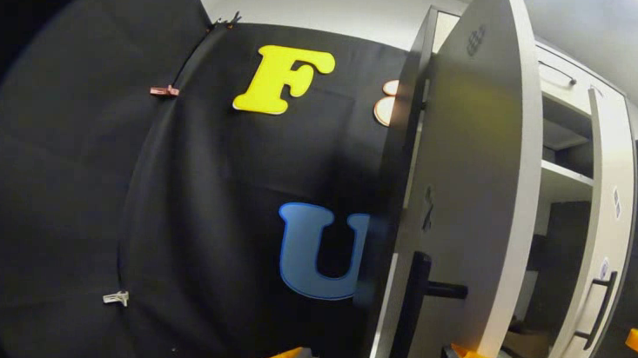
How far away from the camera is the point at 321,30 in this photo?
97.1cm

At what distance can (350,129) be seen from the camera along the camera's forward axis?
908mm

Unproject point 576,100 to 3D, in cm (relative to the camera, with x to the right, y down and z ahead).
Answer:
(50.1, -22.1, 36.8)

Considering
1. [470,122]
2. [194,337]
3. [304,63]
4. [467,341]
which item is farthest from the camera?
[304,63]

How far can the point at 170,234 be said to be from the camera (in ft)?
2.53

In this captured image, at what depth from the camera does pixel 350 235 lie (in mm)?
853

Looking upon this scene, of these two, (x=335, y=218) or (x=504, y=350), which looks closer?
(x=504, y=350)

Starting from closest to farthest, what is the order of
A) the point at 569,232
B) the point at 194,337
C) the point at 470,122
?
the point at 470,122
the point at 569,232
the point at 194,337

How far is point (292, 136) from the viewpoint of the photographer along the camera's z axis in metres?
0.88

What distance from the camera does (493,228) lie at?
0.13 meters

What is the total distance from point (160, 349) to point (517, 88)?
3.682 feet

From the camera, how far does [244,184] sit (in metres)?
0.84

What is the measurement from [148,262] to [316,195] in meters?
0.60

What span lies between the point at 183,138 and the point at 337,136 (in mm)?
501

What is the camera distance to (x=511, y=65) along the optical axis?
0.447ft

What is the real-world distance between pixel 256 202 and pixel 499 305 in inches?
31.15

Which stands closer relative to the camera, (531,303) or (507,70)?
(507,70)

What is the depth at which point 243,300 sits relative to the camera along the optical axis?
2.609 ft

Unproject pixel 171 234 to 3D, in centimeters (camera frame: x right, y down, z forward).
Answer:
(-47.2, 16.9, 77.1)

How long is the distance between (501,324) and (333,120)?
0.86 meters

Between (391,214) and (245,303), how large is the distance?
67.9 cm

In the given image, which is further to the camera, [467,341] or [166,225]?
[166,225]

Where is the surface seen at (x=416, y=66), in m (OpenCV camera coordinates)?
(0.155, -0.230, 0.431)
